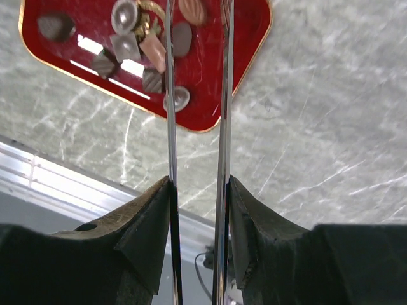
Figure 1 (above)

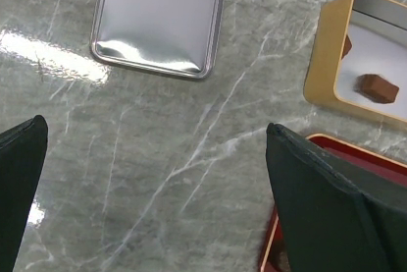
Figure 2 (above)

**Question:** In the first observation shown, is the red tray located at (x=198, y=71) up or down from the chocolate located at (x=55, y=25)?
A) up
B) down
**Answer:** B)

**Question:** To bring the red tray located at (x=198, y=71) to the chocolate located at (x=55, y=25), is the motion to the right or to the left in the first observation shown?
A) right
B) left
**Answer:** B)

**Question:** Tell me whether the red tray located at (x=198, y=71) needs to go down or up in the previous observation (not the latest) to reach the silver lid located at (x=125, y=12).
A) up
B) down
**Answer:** A)

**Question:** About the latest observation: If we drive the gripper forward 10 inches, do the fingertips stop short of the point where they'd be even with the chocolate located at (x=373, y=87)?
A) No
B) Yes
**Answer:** A)

